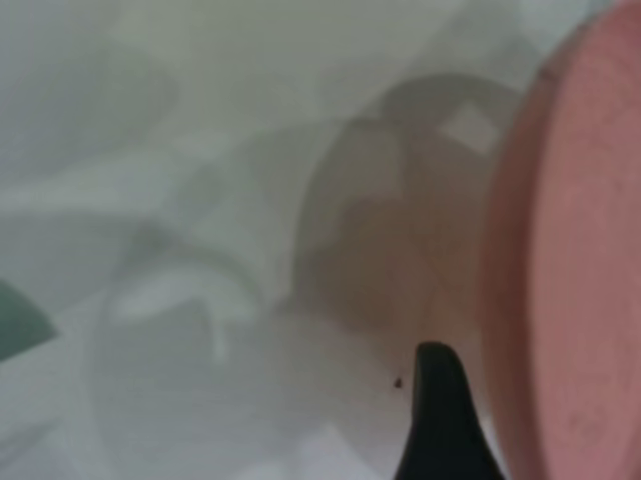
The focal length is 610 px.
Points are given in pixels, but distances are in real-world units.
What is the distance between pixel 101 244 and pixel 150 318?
3.3cm

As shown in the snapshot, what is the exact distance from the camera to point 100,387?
0.733 ft

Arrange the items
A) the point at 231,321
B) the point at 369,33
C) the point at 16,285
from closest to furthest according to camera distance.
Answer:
the point at 16,285 < the point at 231,321 < the point at 369,33

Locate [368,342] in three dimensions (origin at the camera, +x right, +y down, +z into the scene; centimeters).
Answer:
(1.8, 4.3, 27.5)

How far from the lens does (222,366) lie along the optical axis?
244 mm

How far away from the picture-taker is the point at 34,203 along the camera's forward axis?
21.8cm

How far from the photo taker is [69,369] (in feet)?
0.719

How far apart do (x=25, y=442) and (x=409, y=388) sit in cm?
15.8

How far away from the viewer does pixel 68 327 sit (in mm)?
220

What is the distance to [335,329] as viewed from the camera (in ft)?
0.878

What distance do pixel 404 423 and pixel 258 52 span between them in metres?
0.176

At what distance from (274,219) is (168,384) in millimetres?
78

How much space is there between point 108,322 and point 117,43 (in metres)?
0.105

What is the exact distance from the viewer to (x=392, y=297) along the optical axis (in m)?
0.282

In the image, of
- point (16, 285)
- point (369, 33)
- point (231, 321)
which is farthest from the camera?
point (369, 33)

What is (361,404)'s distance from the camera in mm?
271

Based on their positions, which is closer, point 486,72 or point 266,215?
point 266,215

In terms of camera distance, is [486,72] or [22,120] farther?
[486,72]

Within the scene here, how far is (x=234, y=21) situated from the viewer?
10.06 inches

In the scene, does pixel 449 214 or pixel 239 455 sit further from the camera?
pixel 449 214

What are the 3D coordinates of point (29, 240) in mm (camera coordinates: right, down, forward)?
(-104, -2, 216)

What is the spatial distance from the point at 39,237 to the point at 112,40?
79 mm

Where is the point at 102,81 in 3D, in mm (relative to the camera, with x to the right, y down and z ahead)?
(-84, -62, 231)
